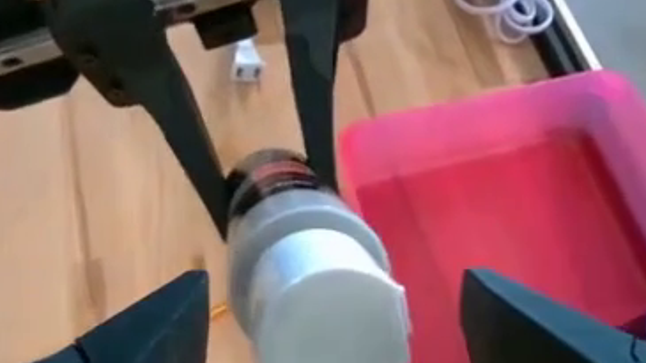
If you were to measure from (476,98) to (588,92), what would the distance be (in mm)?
79

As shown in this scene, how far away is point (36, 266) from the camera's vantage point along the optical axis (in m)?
0.357

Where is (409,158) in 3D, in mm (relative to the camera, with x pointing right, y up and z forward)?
(56, 15, 381)

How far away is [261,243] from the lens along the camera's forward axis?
10.6cm

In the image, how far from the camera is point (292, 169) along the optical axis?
5.88 inches

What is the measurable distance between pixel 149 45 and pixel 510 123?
27.8 centimetres

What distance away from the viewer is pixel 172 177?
1.275ft

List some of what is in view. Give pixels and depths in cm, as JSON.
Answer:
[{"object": "pink tray", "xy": [510, 188], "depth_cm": 39.5}]

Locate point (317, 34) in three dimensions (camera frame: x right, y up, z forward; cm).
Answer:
(-0.2, 4.2, 16.8)

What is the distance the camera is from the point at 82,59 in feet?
0.567

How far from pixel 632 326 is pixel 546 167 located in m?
0.124

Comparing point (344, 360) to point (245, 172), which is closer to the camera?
point (344, 360)

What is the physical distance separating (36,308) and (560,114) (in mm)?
358

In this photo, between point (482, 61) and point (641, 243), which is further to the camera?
point (482, 61)

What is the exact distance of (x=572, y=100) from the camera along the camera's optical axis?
379 mm

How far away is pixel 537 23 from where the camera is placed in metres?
0.434

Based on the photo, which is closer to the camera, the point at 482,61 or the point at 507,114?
the point at 507,114

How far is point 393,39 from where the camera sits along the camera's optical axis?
0.449 metres
